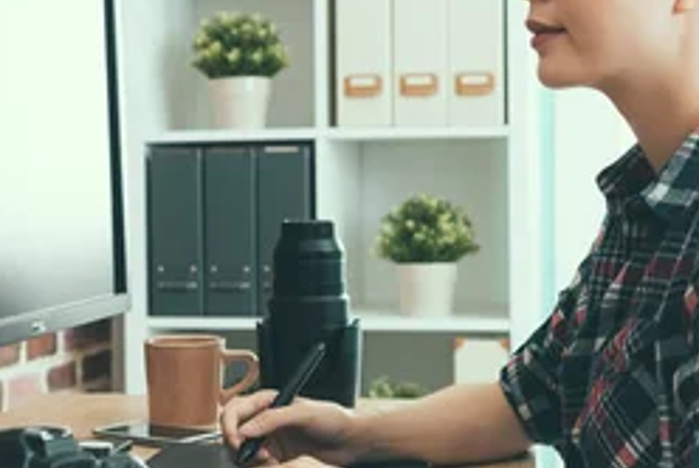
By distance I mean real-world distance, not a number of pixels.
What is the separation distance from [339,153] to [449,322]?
42cm

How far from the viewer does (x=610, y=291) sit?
1.24 m

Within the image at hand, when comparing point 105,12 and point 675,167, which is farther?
point 105,12

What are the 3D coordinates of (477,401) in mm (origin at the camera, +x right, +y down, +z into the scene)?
(129, 170, 1451)

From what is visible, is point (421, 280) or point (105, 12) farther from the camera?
point (421, 280)

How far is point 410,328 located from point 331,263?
129 centimetres

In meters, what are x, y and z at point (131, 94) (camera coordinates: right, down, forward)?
(-0.44, -0.28, 2.84)

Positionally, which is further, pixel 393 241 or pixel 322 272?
pixel 393 241

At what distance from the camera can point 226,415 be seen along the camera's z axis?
1.37 m

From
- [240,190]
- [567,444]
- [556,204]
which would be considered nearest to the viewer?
[567,444]

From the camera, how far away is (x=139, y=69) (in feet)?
9.34

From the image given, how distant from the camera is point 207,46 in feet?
9.30

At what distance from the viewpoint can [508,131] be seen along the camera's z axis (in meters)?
2.75

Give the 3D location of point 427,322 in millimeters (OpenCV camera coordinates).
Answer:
(148, 171, 2755)

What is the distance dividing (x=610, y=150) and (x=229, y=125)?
0.91 meters

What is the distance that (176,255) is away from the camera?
276 centimetres

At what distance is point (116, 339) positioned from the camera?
9.53 feet

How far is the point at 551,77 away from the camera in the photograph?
126 cm

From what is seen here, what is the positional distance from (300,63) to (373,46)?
1.09 ft

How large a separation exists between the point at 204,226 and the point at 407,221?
15.6 inches

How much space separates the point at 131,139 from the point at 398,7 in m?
0.59

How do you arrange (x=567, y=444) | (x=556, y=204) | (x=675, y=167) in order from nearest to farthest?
1. (x=675, y=167)
2. (x=567, y=444)
3. (x=556, y=204)

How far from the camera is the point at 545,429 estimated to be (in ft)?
4.73
